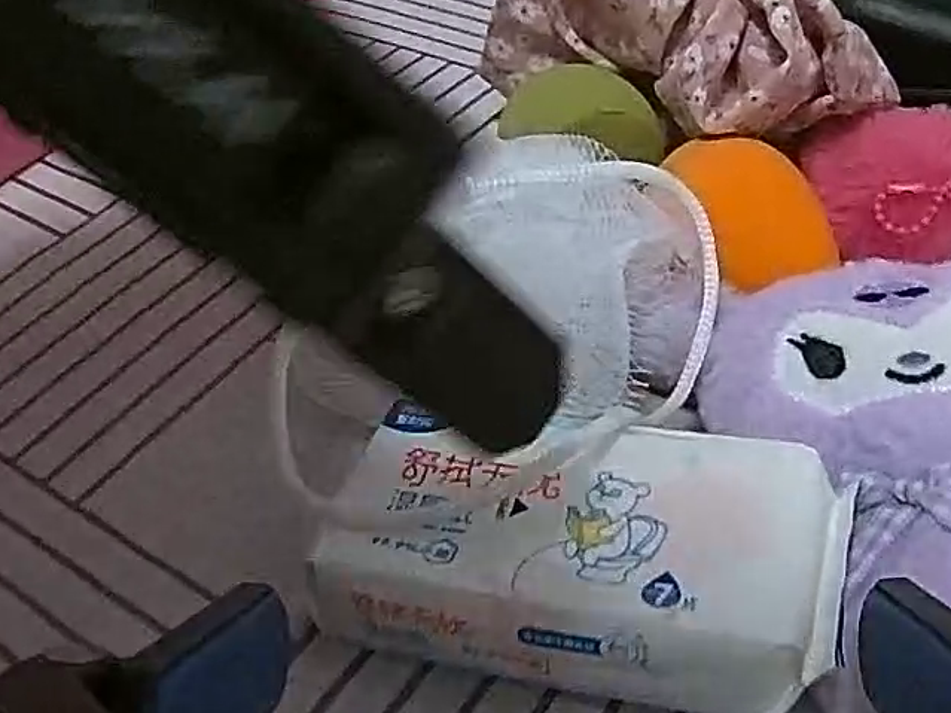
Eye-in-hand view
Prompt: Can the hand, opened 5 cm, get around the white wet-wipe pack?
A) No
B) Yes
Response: B

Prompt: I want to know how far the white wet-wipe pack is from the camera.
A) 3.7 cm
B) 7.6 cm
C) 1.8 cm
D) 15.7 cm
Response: D

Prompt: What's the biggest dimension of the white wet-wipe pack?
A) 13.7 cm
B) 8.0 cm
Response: B

